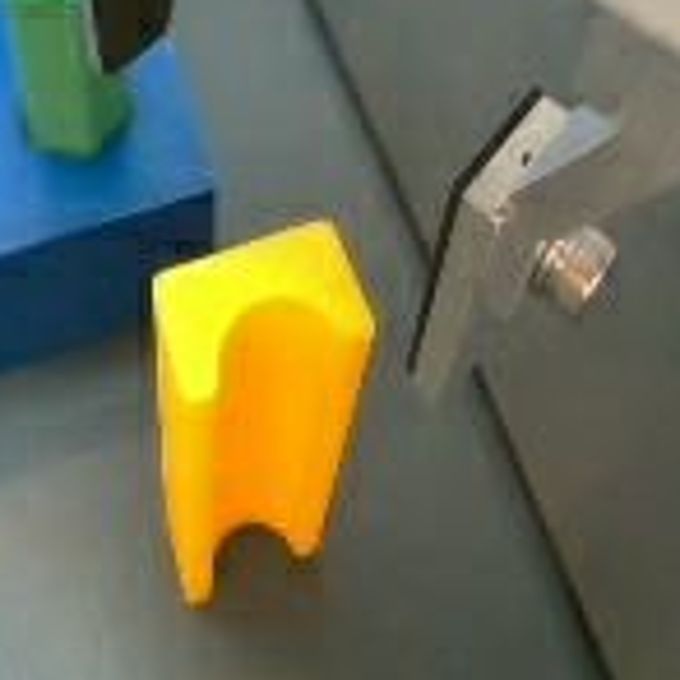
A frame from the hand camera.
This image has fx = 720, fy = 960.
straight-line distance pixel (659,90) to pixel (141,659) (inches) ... 7.8
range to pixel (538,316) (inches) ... 10.9
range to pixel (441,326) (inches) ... 5.0
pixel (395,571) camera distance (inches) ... 10.1
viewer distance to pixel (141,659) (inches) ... 9.0
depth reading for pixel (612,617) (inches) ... 9.8
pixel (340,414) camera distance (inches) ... 7.6
